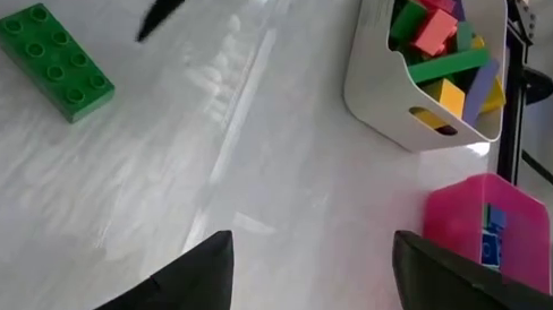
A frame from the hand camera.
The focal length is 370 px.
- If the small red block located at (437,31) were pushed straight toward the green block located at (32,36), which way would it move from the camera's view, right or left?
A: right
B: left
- B
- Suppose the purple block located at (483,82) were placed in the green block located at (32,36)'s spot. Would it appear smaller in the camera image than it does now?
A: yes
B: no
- B
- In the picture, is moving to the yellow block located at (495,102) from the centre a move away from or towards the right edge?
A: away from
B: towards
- B
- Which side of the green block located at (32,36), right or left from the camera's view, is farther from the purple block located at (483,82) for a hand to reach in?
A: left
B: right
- A
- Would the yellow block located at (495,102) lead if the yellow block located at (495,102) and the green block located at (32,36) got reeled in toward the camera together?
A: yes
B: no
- B
